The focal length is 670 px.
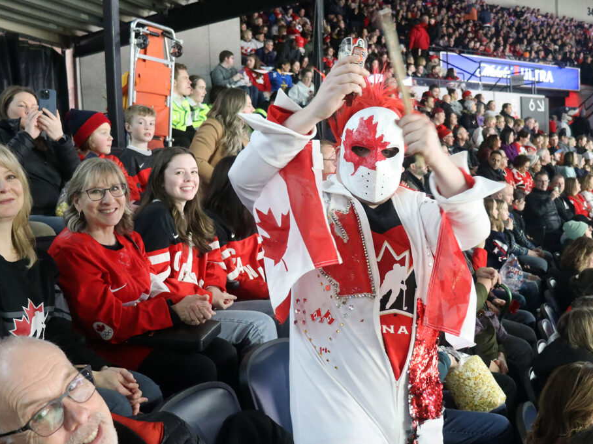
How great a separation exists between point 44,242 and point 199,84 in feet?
14.8

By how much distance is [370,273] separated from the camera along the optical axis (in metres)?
1.93

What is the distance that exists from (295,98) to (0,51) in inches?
135

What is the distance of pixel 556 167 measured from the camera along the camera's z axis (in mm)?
10999

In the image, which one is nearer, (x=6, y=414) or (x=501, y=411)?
(x=6, y=414)

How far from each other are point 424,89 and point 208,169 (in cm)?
886

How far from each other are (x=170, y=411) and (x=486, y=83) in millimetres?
15469

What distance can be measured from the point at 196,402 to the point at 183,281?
119 centimetres

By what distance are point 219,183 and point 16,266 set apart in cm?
148

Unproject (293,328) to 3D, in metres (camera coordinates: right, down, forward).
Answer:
(-0.01, 0.33, 2.04)

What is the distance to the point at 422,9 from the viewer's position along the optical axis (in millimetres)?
17063

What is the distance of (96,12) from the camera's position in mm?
7765

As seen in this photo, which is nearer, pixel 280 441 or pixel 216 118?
pixel 280 441

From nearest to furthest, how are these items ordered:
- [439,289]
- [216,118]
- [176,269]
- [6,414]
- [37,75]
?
[6,414] < [439,289] < [176,269] < [216,118] < [37,75]

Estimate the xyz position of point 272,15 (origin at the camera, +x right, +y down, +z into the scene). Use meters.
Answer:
(-0.43, -3.74, 12.12)

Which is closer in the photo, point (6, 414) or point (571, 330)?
point (6, 414)

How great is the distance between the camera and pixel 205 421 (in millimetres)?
2085

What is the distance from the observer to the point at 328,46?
1301 cm

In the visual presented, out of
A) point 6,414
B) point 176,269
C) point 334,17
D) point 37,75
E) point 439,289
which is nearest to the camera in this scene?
point 6,414

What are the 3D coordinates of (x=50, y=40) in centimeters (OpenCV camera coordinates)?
(-301, -223, 836)

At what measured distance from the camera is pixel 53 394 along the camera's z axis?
1490 mm

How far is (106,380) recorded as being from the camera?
221 centimetres

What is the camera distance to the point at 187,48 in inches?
343
